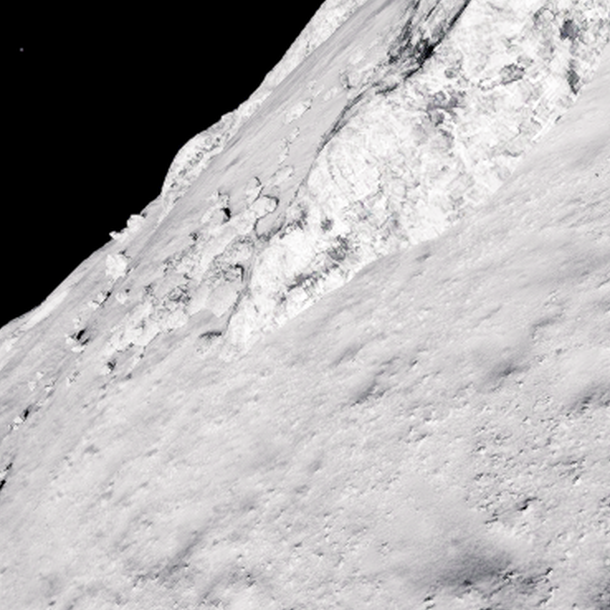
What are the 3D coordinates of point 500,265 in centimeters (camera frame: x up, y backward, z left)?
(66, -838, -302)

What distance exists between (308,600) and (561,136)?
8.35 metres

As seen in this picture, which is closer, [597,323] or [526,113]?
[597,323]

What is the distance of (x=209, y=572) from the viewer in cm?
824

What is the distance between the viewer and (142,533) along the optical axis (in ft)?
32.9

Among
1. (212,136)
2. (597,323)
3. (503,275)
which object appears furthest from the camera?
(212,136)

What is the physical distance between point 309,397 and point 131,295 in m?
12.5

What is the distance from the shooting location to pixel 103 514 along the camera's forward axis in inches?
450

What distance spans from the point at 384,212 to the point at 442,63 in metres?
3.02

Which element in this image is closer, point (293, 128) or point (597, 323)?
point (597, 323)

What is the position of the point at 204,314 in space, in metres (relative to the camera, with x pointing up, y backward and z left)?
(-0.20, -14.06, 2.72)

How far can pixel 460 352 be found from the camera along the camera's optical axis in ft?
25.5

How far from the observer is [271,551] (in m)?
7.69

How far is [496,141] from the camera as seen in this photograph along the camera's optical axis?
9503 mm

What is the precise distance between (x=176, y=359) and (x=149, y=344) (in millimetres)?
2002

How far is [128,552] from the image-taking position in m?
9.95

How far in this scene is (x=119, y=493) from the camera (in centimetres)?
1155

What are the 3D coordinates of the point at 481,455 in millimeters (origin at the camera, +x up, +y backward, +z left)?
(-1740, -6533, -2072)

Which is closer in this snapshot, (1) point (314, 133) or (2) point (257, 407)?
(2) point (257, 407)

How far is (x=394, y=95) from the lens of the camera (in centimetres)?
1024

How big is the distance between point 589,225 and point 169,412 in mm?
9207

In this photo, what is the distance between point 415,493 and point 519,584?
5.23ft

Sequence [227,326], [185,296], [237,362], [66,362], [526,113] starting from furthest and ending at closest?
[66,362] > [185,296] > [227,326] > [237,362] > [526,113]
